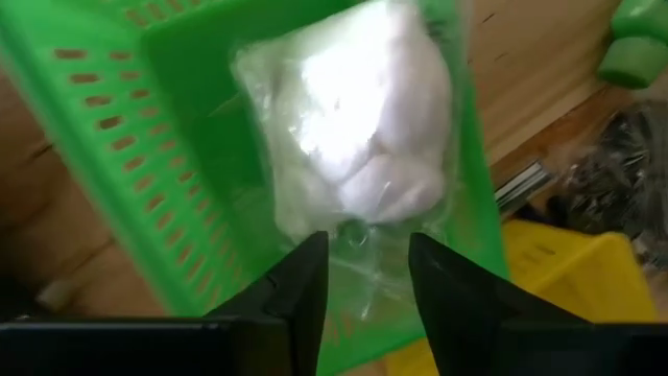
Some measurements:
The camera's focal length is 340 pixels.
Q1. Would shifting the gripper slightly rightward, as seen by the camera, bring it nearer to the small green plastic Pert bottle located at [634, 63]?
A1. yes

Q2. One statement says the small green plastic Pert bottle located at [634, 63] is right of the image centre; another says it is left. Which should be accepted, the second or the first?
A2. the first

